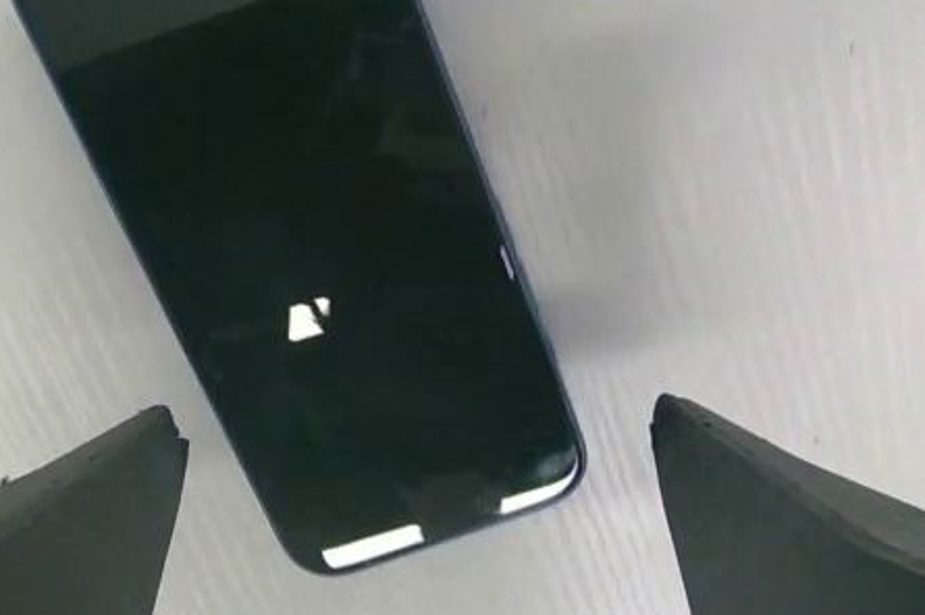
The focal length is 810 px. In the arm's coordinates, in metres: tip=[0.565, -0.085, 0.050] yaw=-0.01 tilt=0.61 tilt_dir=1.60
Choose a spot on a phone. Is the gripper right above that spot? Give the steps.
Phone: pixel (221, 11)
Where the gripper would land: (421, 376)
Error right in the picture ≈ -0.037 m
Error up in the picture ≈ 0.072 m
Picture right, in the arm's axes = (cos(yaw), sin(yaw)) = (cos(-0.01), sin(-0.01)) = (1.000, -0.010)
Picture up, in the arm's axes = (-sin(yaw), cos(yaw)) = (0.010, 1.000)
Move = error right × picture right + error up × picture up = -0.037 × (1.000, -0.010) + 0.072 × (0.010, 1.000) = (-0.036, 0.072) m
Target = tip + move = (0.565, -0.085) + (-0.036, 0.072) = (0.529, -0.013) m
Distance to move = √((-0.036)² + 0.072²) = 0.080 m
Lined up (within 0.02 m)? 0.080 ≥ 0.02, so no
